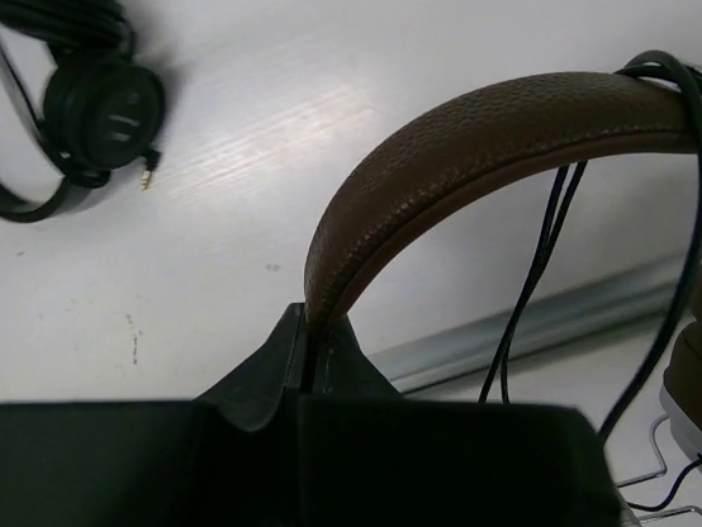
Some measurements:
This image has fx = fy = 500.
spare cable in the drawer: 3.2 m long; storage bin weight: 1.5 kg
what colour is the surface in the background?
white or pale grey
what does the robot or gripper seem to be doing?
it seems to be gripping a pair of headphones by the headband, maybe to pick them up or put them down.
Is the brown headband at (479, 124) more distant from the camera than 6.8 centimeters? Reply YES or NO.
YES.
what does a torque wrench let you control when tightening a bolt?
how much twisting force you apply
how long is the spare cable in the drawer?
the spare cable is 3.2 m long.
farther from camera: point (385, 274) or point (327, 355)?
Point (385, 274).
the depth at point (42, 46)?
31.3 centimeters.
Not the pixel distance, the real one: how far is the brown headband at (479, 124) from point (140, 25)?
28.7 centimeters.
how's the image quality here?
a bit soft and grainy
